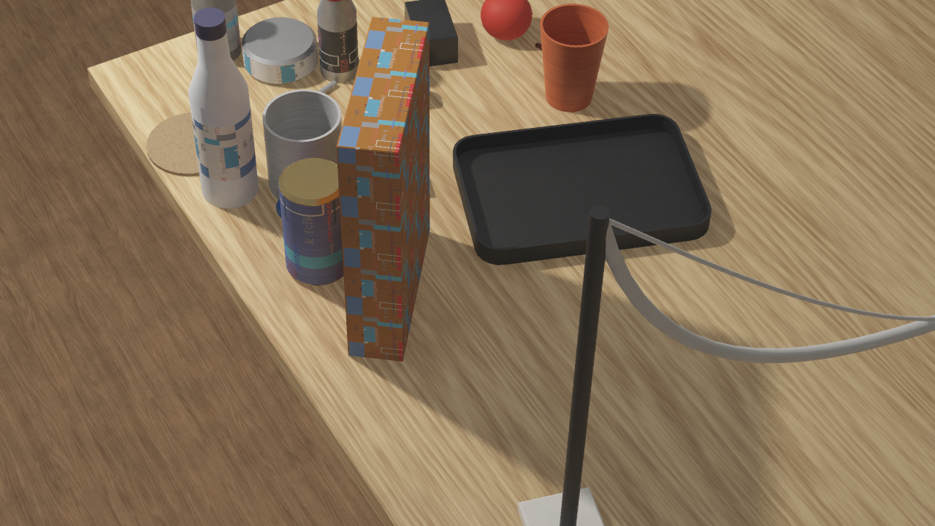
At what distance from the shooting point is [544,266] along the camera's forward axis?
1.730 m

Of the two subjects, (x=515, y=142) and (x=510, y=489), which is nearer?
(x=510, y=489)

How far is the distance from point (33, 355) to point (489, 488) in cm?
144.9

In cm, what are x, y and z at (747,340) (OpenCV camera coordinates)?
(27.6, 7.6, 166.6)

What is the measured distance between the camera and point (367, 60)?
1.520 meters

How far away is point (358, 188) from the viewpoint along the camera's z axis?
1475 mm

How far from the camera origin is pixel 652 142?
185.5 cm

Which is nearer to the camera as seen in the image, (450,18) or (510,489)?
(510,489)

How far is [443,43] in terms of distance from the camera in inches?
75.57

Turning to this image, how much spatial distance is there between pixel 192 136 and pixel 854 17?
0.794 meters

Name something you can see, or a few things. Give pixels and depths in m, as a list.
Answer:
- can (280,50): 1.902 m
- block (438,29): 1.925 m

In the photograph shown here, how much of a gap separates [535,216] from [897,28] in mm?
544

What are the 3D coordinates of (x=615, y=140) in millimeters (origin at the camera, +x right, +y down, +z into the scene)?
(162, -134, 1856)

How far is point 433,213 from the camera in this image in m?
1.779

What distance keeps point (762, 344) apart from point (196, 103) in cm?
60.9

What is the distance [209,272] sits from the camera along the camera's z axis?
2.921 metres

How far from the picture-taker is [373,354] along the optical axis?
5.372 ft

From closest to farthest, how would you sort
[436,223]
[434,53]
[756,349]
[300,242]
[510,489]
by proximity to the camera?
1. [756,349]
2. [510,489]
3. [300,242]
4. [436,223]
5. [434,53]
